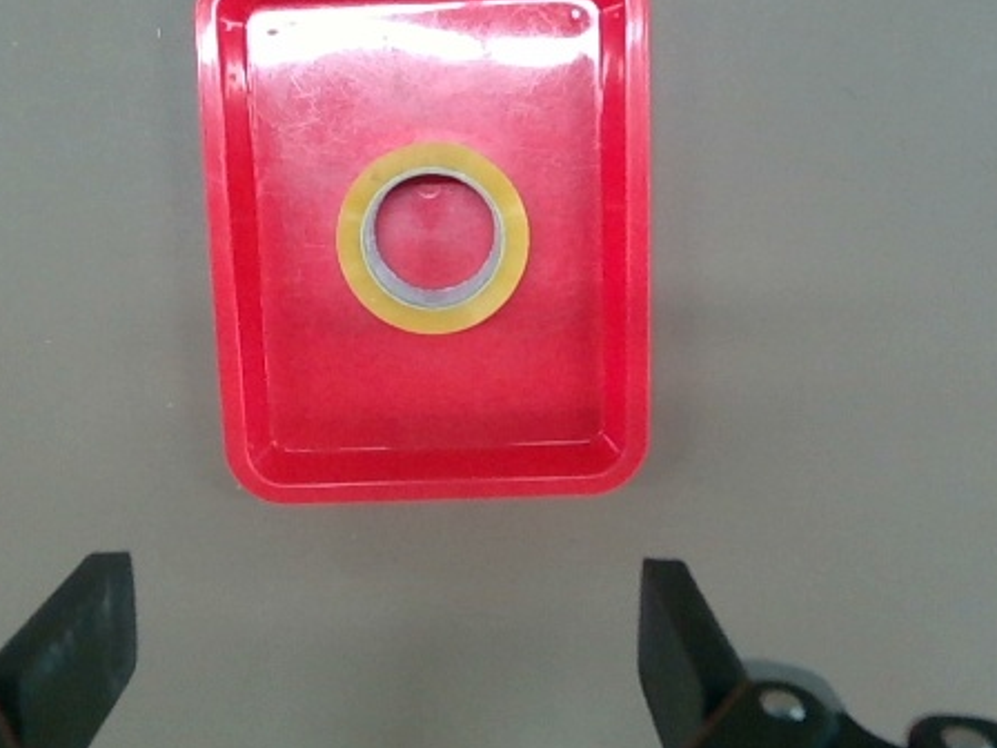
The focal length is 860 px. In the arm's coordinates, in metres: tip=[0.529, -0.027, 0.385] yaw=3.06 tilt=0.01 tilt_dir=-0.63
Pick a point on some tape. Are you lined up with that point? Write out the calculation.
Tape: pixel (406, 306)
Where the gripper would land: (435, 301)
Offset right in the image ≈ -0.017 m
Offset up in the image ≈ 0.000 m
Image right, in the arm's axes = (cos(yaw), sin(yaw)) = (cos(3.06), sin(3.06)) = (-0.997, 0.082)
Image up, in the arm's axes = (-sin(yaw), cos(yaw)) = (-0.082, -0.997)
Move = offset right · image right + offset up · image up = -0.017 · (-0.997, 0.082) + 0.000 · (-0.082, -0.997) = (0.017, -0.001) m
New position = tip + move = (0.529, -0.027) + (0.017, -0.001) = (0.546, -0.028) m
Length of the move = √(0.017² + (-0.001)²) = 0.017 m
Lined up (within 0.02 m)? 0.017 < 0.02, so yes
